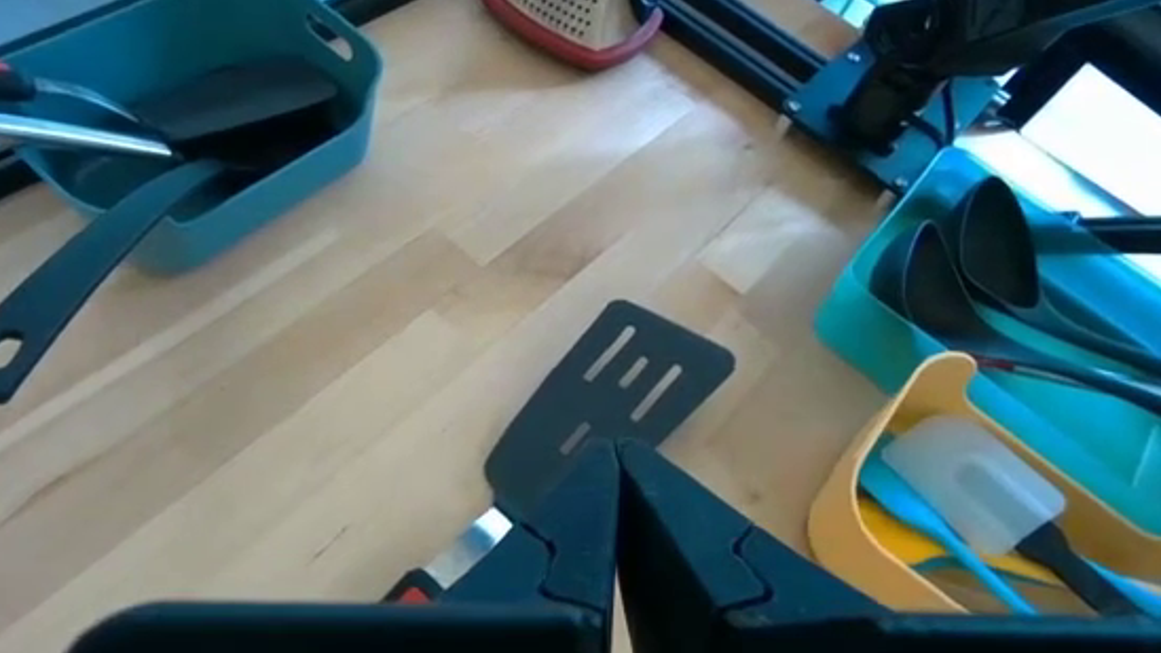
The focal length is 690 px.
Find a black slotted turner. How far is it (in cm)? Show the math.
Position in the image: (639, 370)
Endpoints: (513, 517), (680, 326)
Size in the image = sqrt((680 - 513)^2 + (517 - 326)^2) = 254 px
Physical size: about 15.1 cm
Depth = focal length * physical size / size in the image = 690 * 15.1 / 254 = 41.0 cm
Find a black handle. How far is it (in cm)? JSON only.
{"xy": [28, 320], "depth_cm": 24.9}
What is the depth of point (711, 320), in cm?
48.6
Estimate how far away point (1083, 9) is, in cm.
39.7
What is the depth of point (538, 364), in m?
0.445
